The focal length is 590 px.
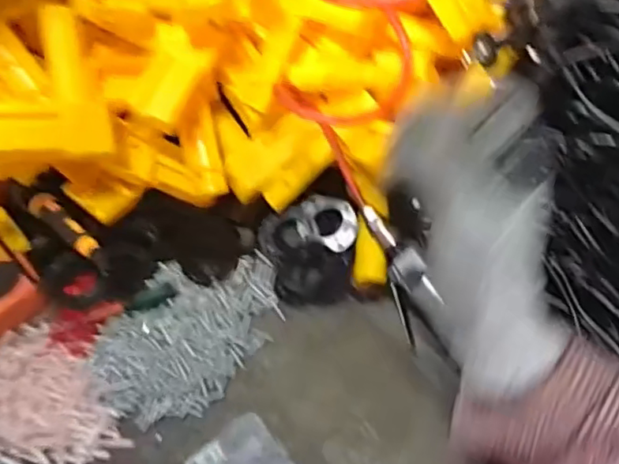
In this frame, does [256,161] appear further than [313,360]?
Yes

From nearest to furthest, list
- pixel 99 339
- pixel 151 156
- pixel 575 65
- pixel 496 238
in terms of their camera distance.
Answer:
pixel 496 238 < pixel 575 65 < pixel 99 339 < pixel 151 156

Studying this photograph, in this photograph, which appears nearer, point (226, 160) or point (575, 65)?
point (575, 65)

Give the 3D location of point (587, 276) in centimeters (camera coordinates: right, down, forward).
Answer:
(24.6, 3.9, 51.6)

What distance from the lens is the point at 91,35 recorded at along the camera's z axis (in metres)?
0.585

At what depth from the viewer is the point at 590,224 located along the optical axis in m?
0.503

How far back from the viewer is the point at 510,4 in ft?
1.536

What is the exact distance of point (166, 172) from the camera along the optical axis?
0.599 m

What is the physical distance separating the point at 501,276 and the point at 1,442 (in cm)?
43.8

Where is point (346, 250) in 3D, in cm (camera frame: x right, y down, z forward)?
(3.6, 1.9, 58.7)

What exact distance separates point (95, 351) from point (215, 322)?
0.109m

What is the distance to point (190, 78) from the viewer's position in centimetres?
55.6

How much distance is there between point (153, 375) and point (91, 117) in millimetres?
237

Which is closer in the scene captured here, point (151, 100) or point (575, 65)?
point (575, 65)

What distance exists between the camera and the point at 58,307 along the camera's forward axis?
0.566m

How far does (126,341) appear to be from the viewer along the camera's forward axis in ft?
1.786

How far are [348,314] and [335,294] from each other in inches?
1.01

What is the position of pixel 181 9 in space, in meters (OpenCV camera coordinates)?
(-0.115, -0.201, 0.547)

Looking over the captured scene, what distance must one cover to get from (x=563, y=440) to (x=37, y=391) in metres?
0.426

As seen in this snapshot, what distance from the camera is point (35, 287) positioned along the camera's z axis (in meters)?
0.534

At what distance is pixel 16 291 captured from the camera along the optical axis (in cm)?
52.6

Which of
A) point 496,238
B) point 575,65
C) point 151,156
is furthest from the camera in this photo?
point 151,156

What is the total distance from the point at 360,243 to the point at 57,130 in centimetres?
28.8
